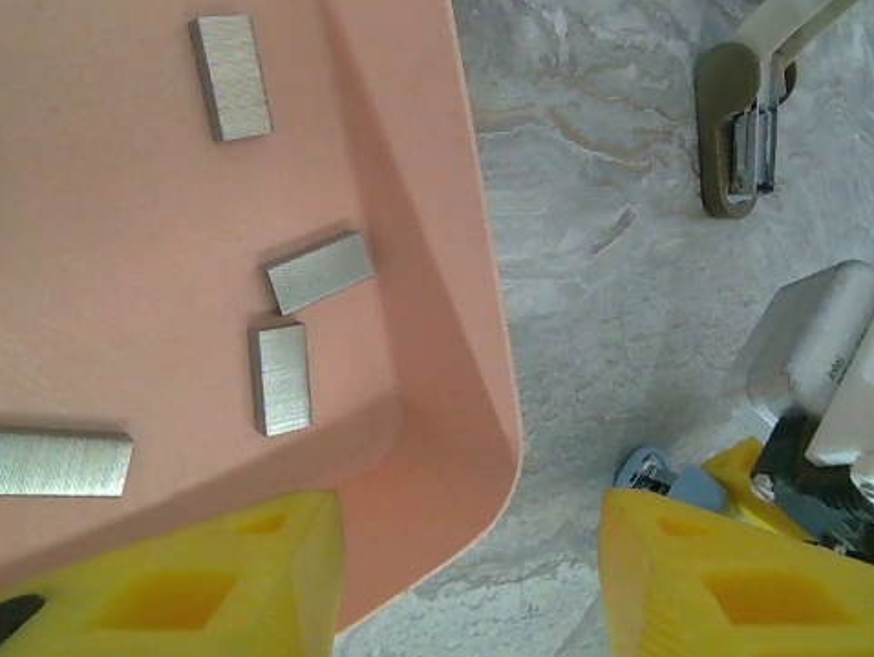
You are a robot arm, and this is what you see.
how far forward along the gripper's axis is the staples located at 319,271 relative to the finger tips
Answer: 91mm.
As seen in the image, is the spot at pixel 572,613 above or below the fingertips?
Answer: Below.
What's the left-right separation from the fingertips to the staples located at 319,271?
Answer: Left: 38mm.
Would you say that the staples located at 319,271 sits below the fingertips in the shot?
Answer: No.
